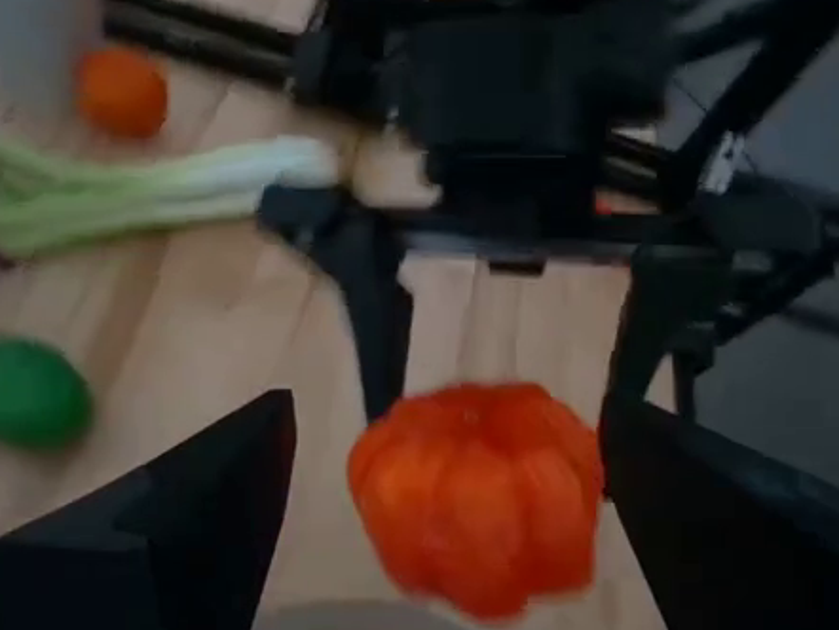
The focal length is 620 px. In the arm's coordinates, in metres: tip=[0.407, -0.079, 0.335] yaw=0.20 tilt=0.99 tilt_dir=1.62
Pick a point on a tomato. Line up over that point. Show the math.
Tomato: pixel (477, 494)
Going straight down, the gripper lands at: (376, 546)
Error right in the picture ≈ 0.025 m
Error up in the picture ≈ 0.011 m
Picture right, in the arm's axes = (cos(yaw), sin(yaw)) = (cos(0.20), sin(0.20)) = (0.980, 0.199)
Picture up, in the arm's axes = (-sin(yaw), cos(yaw)) = (-0.199, 0.980)
Move = error right · picture right + error up · picture up = 0.025 · (0.980, 0.199) + 0.011 · (-0.199, 0.980) = (0.022, 0.016) m
Target = tip + move = (0.407, -0.079) + (0.022, 0.016) = (0.429, -0.063) m
Length of the move = √(0.022² + 0.016²) = 0.027 m
Lined up before moving (within 0.02 m)? 0.027 ≥ 0.02, so no
